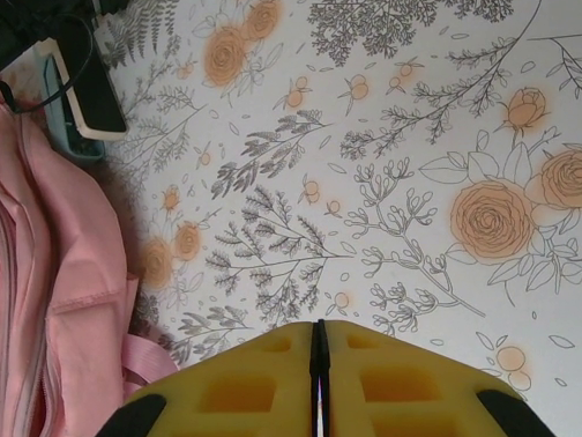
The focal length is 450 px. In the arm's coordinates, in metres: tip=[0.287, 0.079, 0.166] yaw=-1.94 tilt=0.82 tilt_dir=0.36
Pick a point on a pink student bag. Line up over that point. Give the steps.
Pink student bag: pixel (38, 354)
Spot straight below the gripper: (499, 277)
Gap right in the picture: about -0.291 m
Gap up in the picture: about -0.059 m
Picture right, in the arm's axes = (cos(yaw), sin(yaw)) = (cos(-1.94), sin(-1.94)) = (-0.361, -0.933)
Picture up, in the arm's axes = (-sin(yaw), cos(yaw)) = (0.933, -0.361)
Move = gap right * picture right + gap up * picture up = -0.291 * (-0.361, -0.933) + (-0.059) * (0.933, -0.361) = (0.050, 0.293) m
New position = tip + move = (0.287, 0.079) + (0.050, 0.293) = (0.337, 0.372) m
Length of the move = sqrt(0.050^2 + 0.293^2) = 0.297 m
Lined up already (within 0.02 m)? 0.297 >= 0.02, so no
